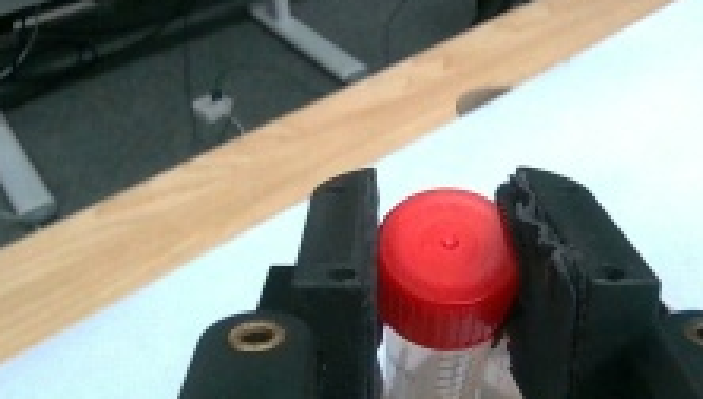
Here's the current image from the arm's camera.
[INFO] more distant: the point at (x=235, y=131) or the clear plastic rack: No clear plastic rack visible
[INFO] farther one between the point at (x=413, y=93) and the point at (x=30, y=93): The point at (x=30, y=93)
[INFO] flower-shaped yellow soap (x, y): No flower-shaped yellow soap in view
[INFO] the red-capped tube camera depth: 8.6 cm
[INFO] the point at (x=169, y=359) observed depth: 27.8 cm
